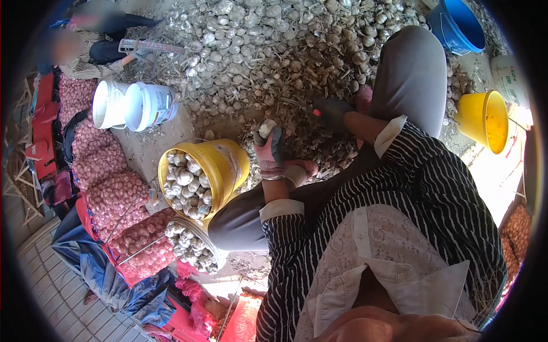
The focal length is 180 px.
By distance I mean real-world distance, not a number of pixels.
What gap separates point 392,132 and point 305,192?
0.284 metres

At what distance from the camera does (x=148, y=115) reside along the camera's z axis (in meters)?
0.671

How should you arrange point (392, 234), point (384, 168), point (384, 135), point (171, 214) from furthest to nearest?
point (171, 214) → point (384, 168) → point (384, 135) → point (392, 234)

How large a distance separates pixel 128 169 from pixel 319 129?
1.622 m

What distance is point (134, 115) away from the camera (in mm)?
661

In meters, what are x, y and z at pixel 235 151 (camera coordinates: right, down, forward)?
(-0.149, -0.077, 0.742)

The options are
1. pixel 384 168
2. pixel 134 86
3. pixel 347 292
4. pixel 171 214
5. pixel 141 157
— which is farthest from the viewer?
pixel 141 157

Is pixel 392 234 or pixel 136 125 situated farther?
pixel 136 125

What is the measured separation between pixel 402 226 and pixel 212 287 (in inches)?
76.18

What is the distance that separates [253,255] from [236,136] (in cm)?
78.6

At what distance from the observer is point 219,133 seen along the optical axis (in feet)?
2.774

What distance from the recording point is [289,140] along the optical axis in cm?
69.6

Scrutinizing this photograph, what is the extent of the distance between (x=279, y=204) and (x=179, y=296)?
10.127 ft

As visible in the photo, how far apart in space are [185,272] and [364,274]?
1.826m

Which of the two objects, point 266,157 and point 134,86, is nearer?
point 266,157

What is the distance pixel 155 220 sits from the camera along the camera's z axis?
0.814 metres

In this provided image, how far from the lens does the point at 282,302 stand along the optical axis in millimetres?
230

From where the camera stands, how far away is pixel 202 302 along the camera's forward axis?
157.1cm

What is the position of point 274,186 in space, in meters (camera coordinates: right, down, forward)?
(0.009, 0.047, 0.460)

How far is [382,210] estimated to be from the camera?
253mm

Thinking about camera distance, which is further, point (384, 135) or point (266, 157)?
point (266, 157)

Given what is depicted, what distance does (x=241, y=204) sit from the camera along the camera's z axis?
0.503 metres

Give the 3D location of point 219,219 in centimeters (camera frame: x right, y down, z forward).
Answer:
(-15.1, 14.8, 48.4)
